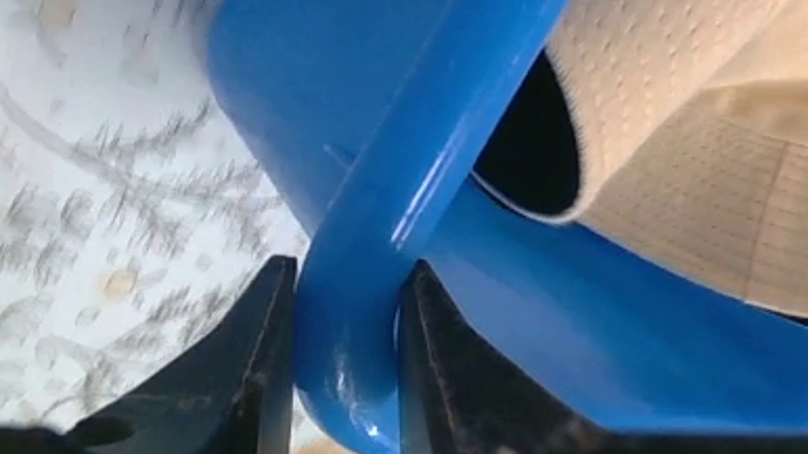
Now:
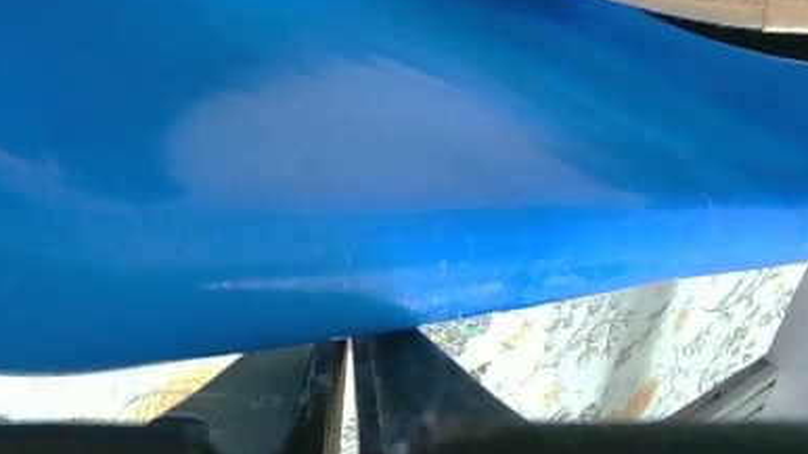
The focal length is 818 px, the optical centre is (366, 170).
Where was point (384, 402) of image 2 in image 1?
on the gripper
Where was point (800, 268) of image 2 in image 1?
out of view
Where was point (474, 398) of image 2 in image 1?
on the gripper
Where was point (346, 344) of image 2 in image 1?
on the gripper
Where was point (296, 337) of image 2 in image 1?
on the gripper
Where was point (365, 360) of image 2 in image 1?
on the gripper
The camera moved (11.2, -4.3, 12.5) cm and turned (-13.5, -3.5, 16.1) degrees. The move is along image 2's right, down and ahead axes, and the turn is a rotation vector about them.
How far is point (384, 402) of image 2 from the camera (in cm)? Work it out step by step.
In image 1: it moves with the camera, so can't triangulate
Estimated depth: about 8.7 cm
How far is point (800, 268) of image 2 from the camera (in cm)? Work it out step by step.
In image 1: out of view, so can't triangulate
Estimated depth: about 68.2 cm
